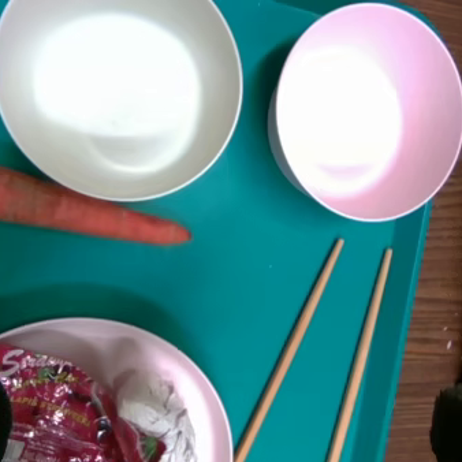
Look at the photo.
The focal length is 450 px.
1. After giving the photo a quarter turn to the right, is the gripper above or below the red wrapper?
below
2. A hand reaching in from which edge of the photo is more likely to knock the red wrapper, right or left?
left
3. Does moving the bowl seen at <116, 70> to the image centre require increasing its x-coordinate?
yes
